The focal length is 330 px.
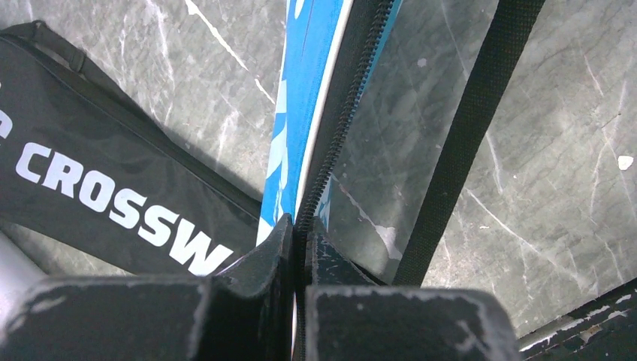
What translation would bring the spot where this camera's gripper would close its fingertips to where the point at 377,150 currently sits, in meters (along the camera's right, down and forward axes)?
(0.057, -0.045, 0.129)

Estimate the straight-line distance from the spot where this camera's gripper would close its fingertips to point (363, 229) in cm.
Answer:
15.0

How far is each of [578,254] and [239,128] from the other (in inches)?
11.92

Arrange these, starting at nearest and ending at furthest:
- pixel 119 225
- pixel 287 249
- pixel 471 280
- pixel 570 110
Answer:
pixel 287 249
pixel 570 110
pixel 471 280
pixel 119 225

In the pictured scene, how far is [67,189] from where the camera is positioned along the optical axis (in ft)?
1.21

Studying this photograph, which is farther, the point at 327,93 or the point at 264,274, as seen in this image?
the point at 327,93

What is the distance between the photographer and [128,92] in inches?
13.78

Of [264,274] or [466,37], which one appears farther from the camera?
[466,37]

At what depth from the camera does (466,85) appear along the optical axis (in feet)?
0.82

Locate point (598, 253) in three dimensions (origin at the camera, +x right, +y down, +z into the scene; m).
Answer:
(0.209, 0.053, 0.238)

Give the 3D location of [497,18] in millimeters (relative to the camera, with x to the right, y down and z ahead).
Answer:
(134, -122, 239)

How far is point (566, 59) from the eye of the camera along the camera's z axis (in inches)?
9.07

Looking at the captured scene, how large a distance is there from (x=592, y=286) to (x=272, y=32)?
33.2cm

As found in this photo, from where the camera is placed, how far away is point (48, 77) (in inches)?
13.99

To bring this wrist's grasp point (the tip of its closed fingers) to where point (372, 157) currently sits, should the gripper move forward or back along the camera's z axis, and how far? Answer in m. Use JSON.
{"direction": "forward", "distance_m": 0.131}

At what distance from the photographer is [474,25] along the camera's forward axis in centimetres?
24.5

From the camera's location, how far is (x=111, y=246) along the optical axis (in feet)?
1.20

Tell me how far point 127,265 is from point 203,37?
261 mm

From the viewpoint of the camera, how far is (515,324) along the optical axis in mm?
261

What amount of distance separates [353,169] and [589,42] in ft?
0.63

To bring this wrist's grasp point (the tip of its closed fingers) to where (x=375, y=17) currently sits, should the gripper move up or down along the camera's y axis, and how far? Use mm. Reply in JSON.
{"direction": "up", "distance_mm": 63}

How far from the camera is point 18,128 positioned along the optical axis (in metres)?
0.37

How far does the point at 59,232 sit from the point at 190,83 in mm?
250

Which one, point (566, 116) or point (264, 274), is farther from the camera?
point (566, 116)

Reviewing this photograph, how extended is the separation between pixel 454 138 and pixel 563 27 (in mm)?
104

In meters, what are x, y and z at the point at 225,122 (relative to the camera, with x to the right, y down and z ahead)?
(-0.090, -0.059, 0.319)

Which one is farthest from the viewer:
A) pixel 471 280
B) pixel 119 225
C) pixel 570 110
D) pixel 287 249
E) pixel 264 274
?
pixel 119 225
